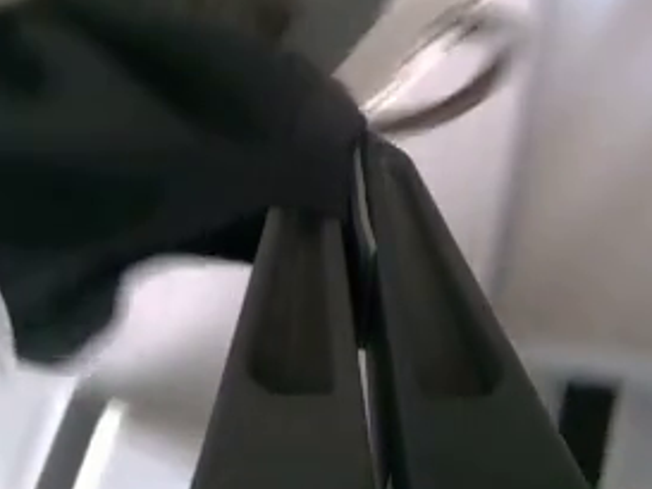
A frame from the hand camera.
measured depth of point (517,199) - 118.4cm.
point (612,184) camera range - 108.7cm.
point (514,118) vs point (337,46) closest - Point (337,46).
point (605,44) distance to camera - 115.4cm.
